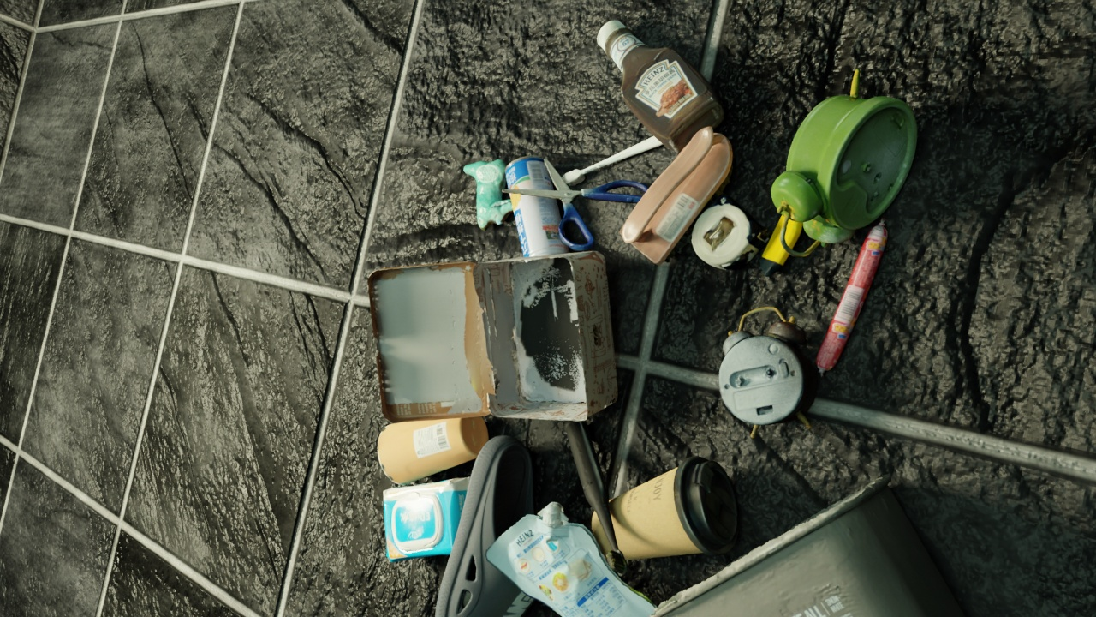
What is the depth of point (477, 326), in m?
0.821
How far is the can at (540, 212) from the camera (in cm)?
93.7
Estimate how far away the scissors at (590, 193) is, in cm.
87.7
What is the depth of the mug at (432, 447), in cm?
96.8
